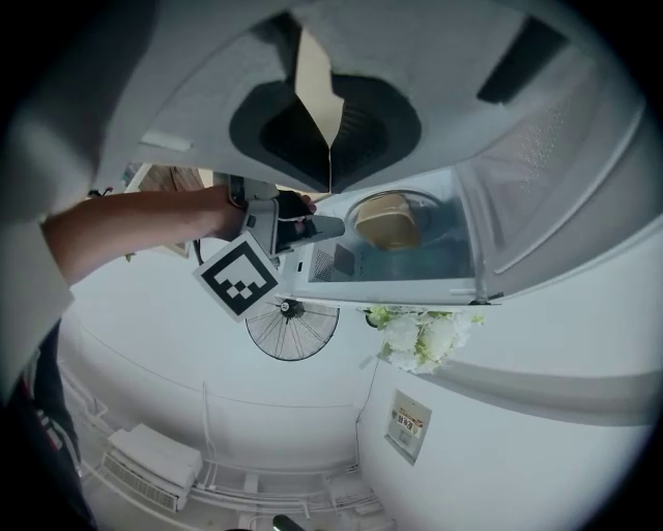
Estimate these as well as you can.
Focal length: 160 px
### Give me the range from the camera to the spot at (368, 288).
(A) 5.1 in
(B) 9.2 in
B

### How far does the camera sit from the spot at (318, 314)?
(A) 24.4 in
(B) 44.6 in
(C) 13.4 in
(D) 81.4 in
B

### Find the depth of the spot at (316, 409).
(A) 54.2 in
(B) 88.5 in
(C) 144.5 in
A

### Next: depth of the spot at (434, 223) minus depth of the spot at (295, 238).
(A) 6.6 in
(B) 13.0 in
A

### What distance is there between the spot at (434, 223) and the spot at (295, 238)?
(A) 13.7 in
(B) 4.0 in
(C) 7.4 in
A

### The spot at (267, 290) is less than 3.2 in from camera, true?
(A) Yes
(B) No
B

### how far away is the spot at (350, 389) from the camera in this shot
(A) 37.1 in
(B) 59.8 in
B

